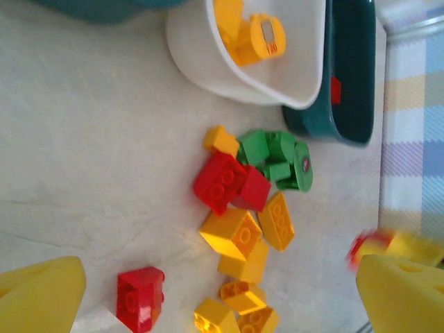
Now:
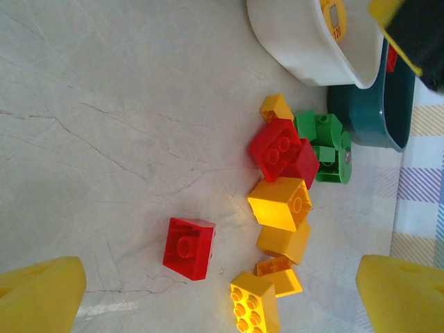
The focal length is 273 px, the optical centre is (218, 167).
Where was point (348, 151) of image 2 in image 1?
[306, 159]
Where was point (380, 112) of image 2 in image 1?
[330, 120]
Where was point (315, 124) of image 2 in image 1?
[266, 142]
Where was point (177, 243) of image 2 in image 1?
[125, 298]
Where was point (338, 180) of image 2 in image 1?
[299, 189]
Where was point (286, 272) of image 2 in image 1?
[246, 294]
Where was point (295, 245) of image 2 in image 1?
[252, 269]
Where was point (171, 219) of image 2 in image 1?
[118, 275]
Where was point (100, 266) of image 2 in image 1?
out of view
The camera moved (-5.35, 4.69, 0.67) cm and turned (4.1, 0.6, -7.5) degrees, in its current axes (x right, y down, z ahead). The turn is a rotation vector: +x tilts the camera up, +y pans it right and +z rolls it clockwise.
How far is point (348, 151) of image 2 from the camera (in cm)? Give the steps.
Same point in image 1: (306, 159)
Lens distortion: small
Without the rotation = (306, 159) rotated by (-4.1, -0.6, 7.5) degrees = (302, 190)
Disparity in x = 302 - 348 = -46 px
Pixels from centre = 302 - 218 = 84 px
Depth = (focal length * move right - pixels from centre * move ahead) / disparity = (273 * (-5.35) - 84 * 0.67) / (-46) = (-1460.55 - 56.28) / (-46) = -1516.83 / (-46) = 33.0 cm
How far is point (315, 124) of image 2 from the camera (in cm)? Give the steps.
Same point in image 1: (266, 142)
Lens distortion: small
Without the rotation = (266, 142) rotated by (-4.1, -0.6, 7.5) degrees = (264, 168)
Disparity in x = 264 - 315 = -51 px
Pixels from centre = 264 - 218 = 46 px
Depth = (focal length * move right - pixels from centre * move ahead) / disparity = (273 * (-5.35) - 46 * 0.67) / (-51) = (-1460.55 - 30.82) / (-51) = -1491.37 / (-51) = 29.2 cm
